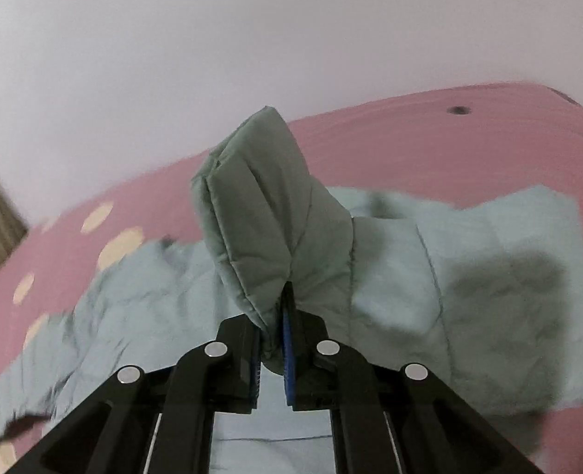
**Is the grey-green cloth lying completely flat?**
No, it is bunched up, with part of it pinched and lifted into a peak.

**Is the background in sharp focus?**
No, it is blurry.

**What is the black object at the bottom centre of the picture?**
A robot gripper

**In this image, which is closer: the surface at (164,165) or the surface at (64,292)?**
surface at (64,292)

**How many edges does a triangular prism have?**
A triangular prism has nine edges.

